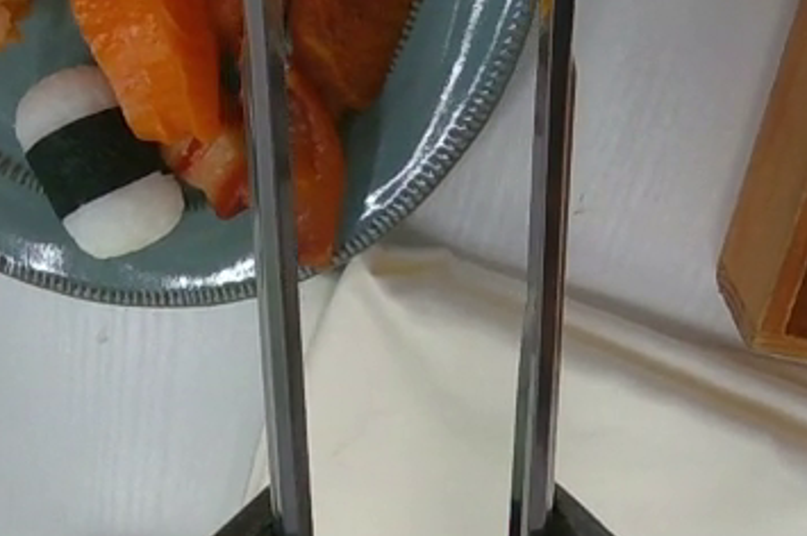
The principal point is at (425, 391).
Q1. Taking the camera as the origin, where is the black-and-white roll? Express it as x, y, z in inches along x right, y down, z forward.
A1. -3.1, -2.0, 8.9

